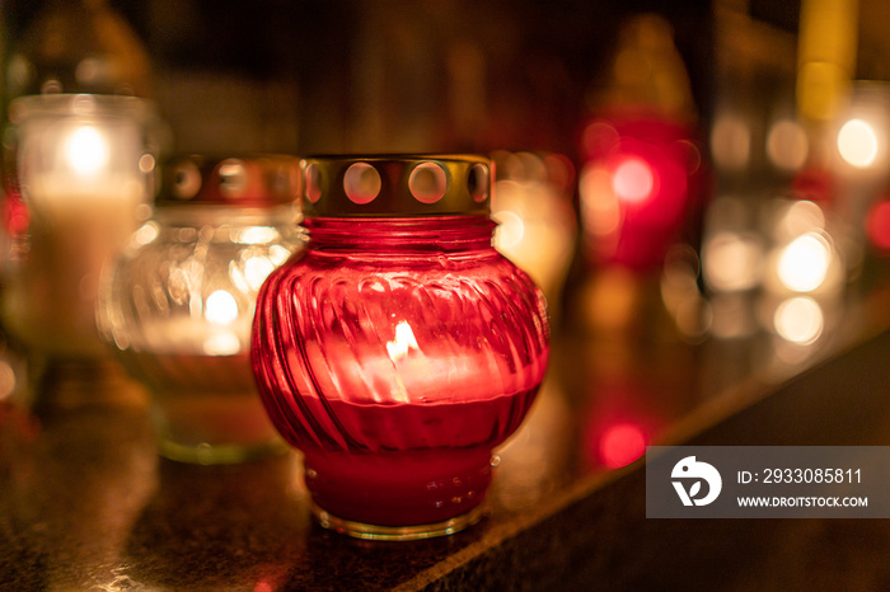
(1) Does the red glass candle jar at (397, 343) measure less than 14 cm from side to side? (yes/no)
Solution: Yes
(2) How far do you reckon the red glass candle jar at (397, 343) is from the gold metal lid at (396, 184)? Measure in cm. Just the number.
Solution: 5.1
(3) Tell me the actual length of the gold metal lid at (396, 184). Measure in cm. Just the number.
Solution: 6.1
